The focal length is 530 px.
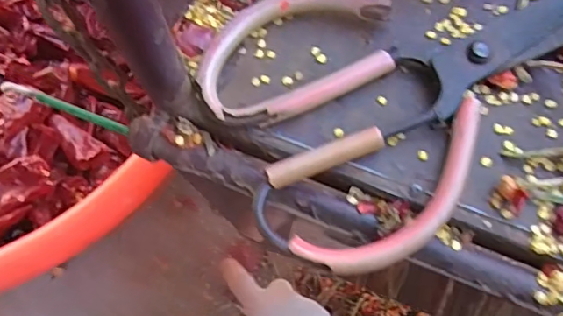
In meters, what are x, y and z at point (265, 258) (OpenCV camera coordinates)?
(-0.018, 0.120, 0.619)

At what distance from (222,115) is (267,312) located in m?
0.279

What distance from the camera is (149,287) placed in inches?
24.68

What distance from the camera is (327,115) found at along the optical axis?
0.226 metres

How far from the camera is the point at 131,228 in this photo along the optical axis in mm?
644

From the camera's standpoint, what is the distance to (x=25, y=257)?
430 millimetres

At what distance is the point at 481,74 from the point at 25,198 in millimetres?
388

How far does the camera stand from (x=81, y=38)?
19.3cm

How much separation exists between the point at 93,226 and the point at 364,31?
0.948 ft

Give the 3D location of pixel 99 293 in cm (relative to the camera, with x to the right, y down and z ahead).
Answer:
(-21.4, 16.1, 63.1)

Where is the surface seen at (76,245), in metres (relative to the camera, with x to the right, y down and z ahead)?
(-0.163, 0.071, 0.433)

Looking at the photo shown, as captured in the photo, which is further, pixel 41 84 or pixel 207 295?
pixel 207 295

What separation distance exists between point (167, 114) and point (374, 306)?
424 mm

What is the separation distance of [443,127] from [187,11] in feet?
0.402

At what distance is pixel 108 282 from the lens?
63.4cm

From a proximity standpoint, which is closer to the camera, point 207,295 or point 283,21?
point 283,21

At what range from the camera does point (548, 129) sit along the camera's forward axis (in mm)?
218

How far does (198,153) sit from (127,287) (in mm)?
454

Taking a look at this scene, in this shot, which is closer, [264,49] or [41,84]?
[264,49]

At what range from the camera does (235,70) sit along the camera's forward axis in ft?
0.773

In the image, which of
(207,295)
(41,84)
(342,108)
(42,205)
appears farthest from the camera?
(207,295)

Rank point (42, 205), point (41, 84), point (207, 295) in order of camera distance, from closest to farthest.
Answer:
point (42, 205)
point (41, 84)
point (207, 295)

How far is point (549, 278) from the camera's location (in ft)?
0.656
